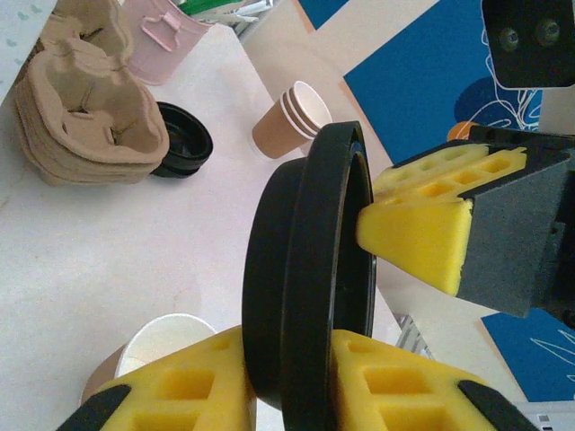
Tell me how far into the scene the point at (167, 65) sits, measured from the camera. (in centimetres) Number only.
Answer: 45.1
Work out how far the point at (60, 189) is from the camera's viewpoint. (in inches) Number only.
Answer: 12.6
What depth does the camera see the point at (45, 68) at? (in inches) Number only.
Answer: 10.9
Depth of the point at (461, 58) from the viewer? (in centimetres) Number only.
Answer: 60.1
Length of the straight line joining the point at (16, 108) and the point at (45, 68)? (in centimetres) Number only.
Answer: 3.9
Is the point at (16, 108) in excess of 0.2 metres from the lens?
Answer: Yes.
